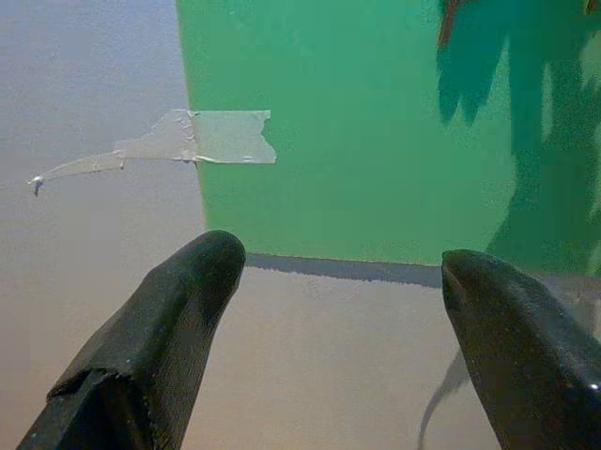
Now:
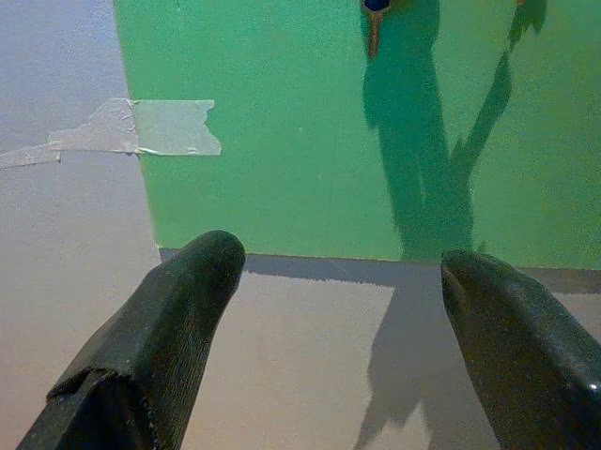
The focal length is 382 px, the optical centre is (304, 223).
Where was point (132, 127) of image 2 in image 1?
[192, 136]
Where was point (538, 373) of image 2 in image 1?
on the gripper
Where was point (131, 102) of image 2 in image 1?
[192, 113]
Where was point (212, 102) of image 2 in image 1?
[269, 112]
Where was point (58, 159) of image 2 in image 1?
[121, 166]
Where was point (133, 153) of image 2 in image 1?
[191, 161]
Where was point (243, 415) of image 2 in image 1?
[288, 418]
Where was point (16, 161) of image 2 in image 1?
[85, 169]
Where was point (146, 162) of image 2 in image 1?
[203, 170]
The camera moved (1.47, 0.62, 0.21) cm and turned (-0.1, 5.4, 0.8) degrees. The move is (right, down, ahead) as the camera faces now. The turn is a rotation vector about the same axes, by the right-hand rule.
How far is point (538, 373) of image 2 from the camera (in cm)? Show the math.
Match in image 1: it moves with the camera, so can't triangulate
Depth: about 6.4 cm
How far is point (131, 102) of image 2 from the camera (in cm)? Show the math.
Match in image 1: (192, 113)
Lens distortion: small
Corrected for the turn = (192, 113) rotated by (0.1, -5.4, -0.8) degrees = (150, 110)
Disparity in x = 150 - 131 = 19 px
Pixels from centre = 150 - 304 = -154 px
Depth = (focal length * move right - pixels from centre * move ahead) / disparity = (382 * 1.47 - (-154) * 0.21) / 19 = (561.54 - (-32.34)) / 19 = 593.88 / 19 = 31.3 cm
